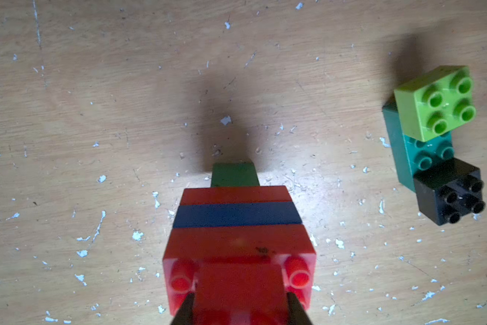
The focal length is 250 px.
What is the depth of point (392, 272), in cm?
23.8
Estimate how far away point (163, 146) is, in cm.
18.2
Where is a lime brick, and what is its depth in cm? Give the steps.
Location: (434, 99)
Edge pixels: (424, 74), (449, 130)
Size in the image = √((449 - 424)² + (130 - 74)²) = 61 px
Real size ≈ 3.4 cm
Depth = focal length · real size / size in the image = 250 · 3.4 / 61 = 13.9 cm
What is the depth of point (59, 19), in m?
0.151
